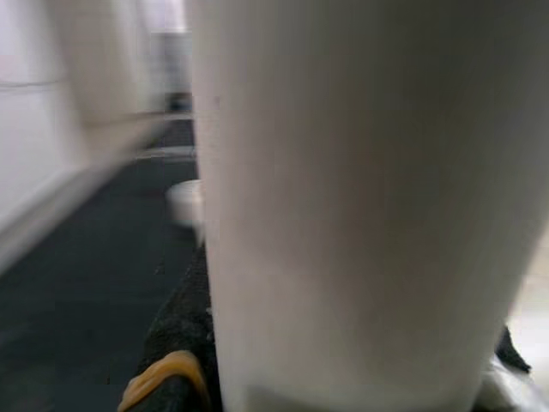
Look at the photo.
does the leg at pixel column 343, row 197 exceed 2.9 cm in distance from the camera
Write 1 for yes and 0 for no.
1
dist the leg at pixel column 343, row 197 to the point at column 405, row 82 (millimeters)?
16 mm
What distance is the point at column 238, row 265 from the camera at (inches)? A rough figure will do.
2 in
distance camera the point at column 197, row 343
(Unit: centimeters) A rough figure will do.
6 cm
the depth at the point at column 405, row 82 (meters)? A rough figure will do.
0.04 m
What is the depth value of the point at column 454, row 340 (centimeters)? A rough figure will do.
6 cm
